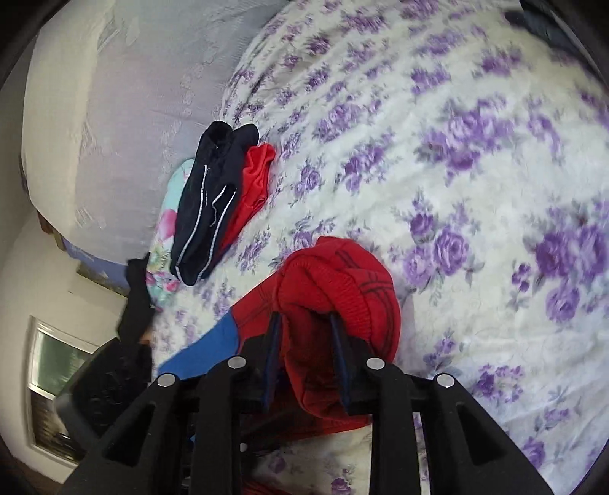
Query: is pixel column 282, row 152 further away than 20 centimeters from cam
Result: yep
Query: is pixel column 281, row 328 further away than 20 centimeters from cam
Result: nope
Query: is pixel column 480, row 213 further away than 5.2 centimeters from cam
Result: yep
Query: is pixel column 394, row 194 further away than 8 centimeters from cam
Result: yep
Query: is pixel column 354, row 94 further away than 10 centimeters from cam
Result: yep
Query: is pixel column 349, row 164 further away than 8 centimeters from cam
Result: yep
